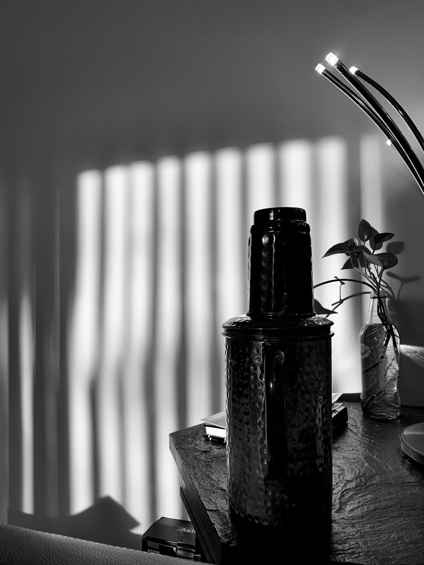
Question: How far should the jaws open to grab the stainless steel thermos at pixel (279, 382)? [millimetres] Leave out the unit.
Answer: 96

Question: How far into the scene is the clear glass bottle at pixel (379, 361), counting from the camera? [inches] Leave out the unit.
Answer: 36.4

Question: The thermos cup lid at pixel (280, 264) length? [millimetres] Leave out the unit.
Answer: 100

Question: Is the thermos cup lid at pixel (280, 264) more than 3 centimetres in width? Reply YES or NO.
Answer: YES.

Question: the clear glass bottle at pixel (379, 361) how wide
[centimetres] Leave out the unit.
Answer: 5.3

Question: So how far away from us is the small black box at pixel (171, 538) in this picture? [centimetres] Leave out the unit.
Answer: 105.1

